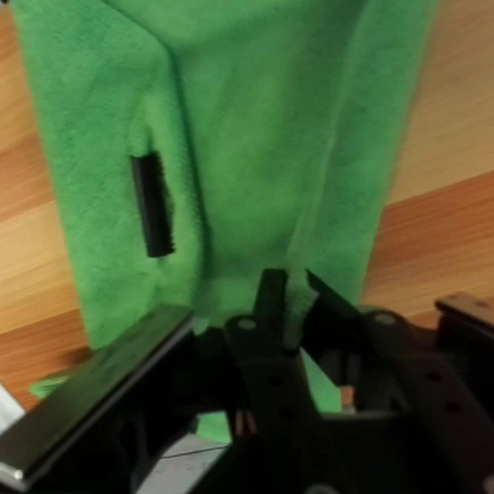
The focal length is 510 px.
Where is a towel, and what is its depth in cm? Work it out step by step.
Location: (250, 88)
Edges: (49, 172), (390, 172)
Size in pixels = 390 - 49 = 341 px
Actual size: about 13.8 cm
Distance from the camera = focal length * actual size / size in pixels = 510 * 13.8 / 341 = 20.6 cm
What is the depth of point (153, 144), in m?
0.203
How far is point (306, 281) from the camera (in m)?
0.156
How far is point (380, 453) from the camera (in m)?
0.087
